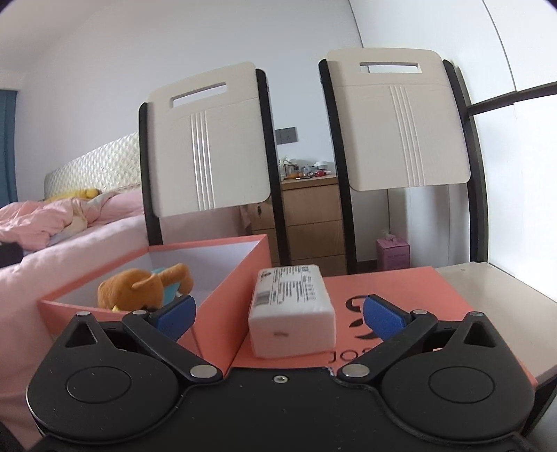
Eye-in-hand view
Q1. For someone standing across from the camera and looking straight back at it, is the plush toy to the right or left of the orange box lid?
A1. right

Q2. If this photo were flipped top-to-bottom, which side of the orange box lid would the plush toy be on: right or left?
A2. left

